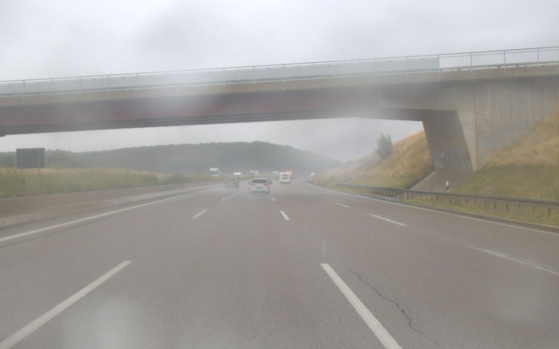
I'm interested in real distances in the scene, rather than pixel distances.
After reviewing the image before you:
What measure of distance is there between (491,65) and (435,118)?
6.90 metres

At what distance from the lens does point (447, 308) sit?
7052 mm

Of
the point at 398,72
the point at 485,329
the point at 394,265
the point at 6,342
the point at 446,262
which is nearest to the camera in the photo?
the point at 6,342

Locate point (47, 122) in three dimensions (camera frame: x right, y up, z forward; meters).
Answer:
(-18.53, 3.99, 47.86)

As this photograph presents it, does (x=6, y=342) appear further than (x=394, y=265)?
No

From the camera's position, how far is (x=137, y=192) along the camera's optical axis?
36.3 m

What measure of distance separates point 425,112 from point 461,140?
11.7ft

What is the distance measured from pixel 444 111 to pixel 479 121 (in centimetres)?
293

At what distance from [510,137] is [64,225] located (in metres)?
35.0

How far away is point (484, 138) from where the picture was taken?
44.4 meters

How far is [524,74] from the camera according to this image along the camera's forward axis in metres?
42.8

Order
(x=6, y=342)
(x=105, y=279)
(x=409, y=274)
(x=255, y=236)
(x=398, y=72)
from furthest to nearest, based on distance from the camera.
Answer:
1. (x=398, y=72)
2. (x=255, y=236)
3. (x=409, y=274)
4. (x=105, y=279)
5. (x=6, y=342)

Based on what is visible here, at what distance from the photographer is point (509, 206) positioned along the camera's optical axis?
27422mm

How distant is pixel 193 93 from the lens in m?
45.4

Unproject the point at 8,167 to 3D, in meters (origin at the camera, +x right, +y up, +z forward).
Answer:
(-9.20, 0.22, 20.30)

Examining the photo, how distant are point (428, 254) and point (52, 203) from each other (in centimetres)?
1446

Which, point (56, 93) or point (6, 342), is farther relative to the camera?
point (56, 93)

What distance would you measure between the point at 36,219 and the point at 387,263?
12685 millimetres

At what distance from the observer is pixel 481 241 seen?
1501cm

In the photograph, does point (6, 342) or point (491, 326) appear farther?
point (491, 326)

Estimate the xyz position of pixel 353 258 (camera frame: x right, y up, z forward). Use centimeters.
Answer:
(140, -151, 1142)

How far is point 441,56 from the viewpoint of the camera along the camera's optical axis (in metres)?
43.6

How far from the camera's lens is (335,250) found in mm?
12795
